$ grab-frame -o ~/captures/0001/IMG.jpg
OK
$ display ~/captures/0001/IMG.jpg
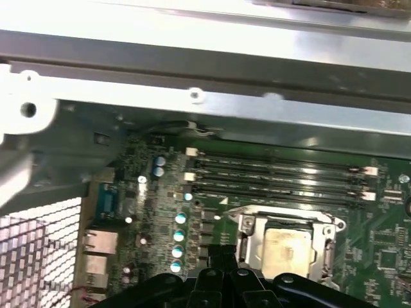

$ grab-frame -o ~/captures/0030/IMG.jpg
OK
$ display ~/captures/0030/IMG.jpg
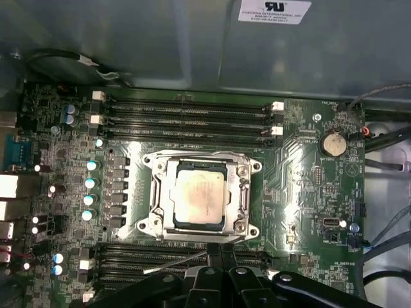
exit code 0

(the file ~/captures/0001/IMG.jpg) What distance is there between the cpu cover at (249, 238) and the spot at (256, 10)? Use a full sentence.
The distance of the cpu cover at (249, 238) from the spot at (256, 10) is about 22 centimetres.
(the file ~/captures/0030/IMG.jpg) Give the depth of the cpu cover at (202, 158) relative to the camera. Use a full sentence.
The distance from the camera to the cpu cover at (202, 158) is 22 centimetres.
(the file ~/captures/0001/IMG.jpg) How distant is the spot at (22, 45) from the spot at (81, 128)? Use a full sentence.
Measured point to point, the spot at (81, 128) and the spot at (22, 45) are 5 centimetres apart.
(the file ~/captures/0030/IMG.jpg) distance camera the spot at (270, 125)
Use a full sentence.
Seen from the camera, the spot at (270, 125) lies at a depth of 21 centimetres.
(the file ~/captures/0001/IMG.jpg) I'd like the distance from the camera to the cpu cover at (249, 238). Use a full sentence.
The camera sees the cpu cover at (249, 238) at a depth of 22 centimetres.
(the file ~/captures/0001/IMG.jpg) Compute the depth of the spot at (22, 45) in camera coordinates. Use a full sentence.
The depth at the spot at (22, 45) is 8 centimetres.
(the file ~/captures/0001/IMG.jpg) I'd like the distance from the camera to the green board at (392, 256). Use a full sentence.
The distance between the lens and the green board at (392, 256) is 22 centimetres.
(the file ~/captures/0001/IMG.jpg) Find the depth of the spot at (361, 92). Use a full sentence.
The spot at (361, 92) appears at a camera distance of 7 centimetres.
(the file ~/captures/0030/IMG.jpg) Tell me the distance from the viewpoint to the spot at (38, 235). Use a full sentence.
Looking through the camera, the spot at (38, 235) is about 21 centimetres away.
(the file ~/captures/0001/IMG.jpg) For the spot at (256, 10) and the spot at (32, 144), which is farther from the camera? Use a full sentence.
Looking at the spot at (256, 10) and the spot at (32, 144), the one further back is the spot at (256, 10).
